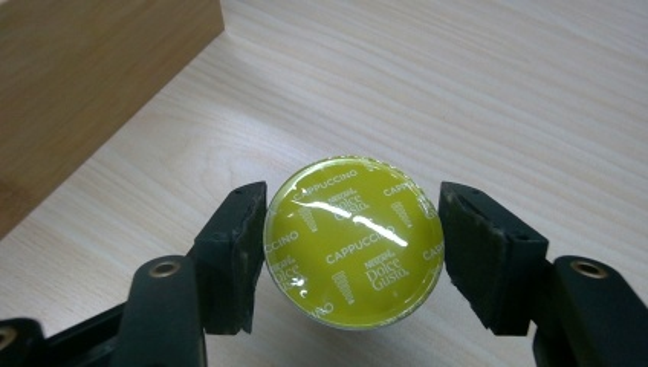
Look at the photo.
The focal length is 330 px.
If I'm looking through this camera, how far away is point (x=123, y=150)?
It's 167 mm away.
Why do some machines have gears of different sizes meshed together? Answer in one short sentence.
Gears of different sizes change the speed and turning force passed between them.
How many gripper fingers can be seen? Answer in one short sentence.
Two gripper fingers can be seen.
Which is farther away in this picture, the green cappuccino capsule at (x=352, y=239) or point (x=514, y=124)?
Looks like point (x=514, y=124).
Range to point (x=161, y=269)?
Point (x=161, y=269) sits about 64 mm away.
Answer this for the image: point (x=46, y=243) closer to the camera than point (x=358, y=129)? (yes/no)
yes
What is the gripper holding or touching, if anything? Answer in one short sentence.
The gripper is holding a round green coffee capsule.
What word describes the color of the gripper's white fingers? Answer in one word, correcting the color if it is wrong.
Black
